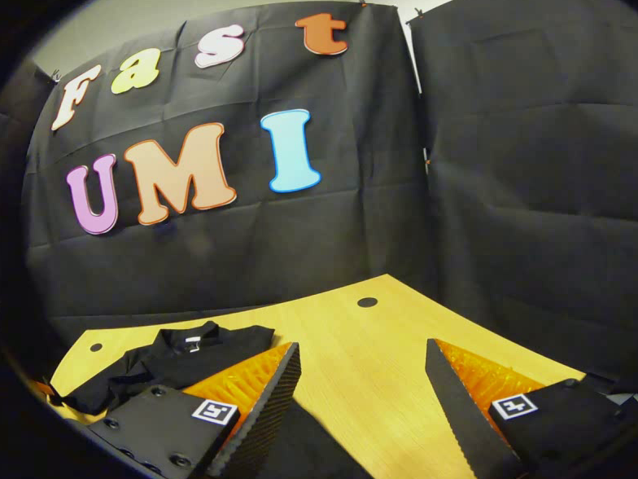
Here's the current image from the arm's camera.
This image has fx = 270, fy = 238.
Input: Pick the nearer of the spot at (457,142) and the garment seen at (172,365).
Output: The garment seen at (172,365).
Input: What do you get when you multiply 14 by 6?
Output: Multiplying 14 by 6 gives 84.
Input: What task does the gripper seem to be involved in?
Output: It seems to be handling a piece of dark clothing on a table, perhaps to fold it.
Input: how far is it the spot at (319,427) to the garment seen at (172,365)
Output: About 31.3cm.
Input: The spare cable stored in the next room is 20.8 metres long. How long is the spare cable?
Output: 20.8 metres
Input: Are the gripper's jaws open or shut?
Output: The gripper's jaws are open.
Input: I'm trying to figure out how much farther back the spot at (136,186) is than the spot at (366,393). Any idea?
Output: About 37.8cm.
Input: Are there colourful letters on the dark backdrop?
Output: Yes, there are colourful letters on the dark backdrop.
